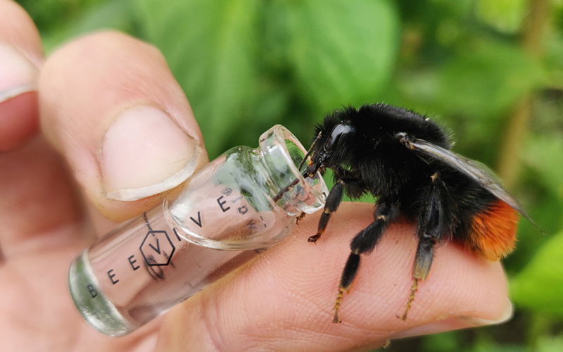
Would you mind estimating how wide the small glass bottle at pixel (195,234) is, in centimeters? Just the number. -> 0.9
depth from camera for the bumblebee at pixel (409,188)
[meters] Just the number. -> 0.057
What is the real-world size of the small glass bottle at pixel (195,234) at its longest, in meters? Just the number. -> 0.025
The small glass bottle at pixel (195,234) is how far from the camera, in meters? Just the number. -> 0.050
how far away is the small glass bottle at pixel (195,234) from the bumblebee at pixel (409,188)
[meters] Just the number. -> 0.022
